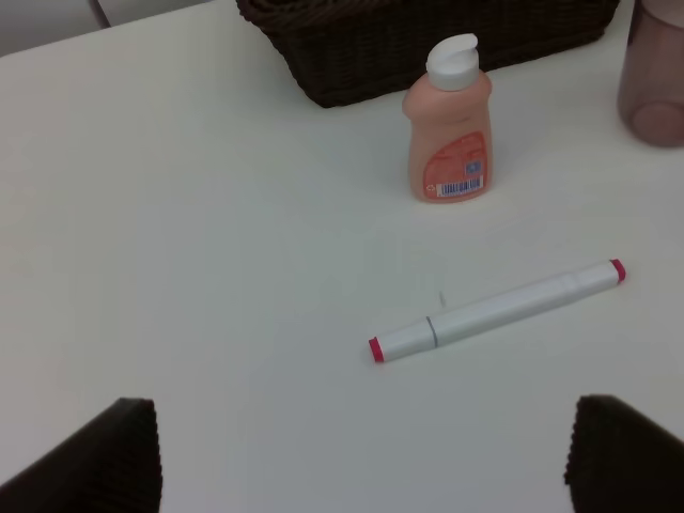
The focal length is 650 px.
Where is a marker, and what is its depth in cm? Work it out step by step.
Pixel: (496, 312)
Endpoints: (371, 352), (624, 268)
Span in the image = sqrt((624 - 371)^2 + (352 - 268)^2) = 267 px
Actual span ≈ 15.6 cm
Distance from the camera = focal length * actual span / span in the image = 650 * 15.6 / 267 = 38.0 cm
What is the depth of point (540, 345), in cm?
37.6
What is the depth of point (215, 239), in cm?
45.1
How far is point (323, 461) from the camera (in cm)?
35.4
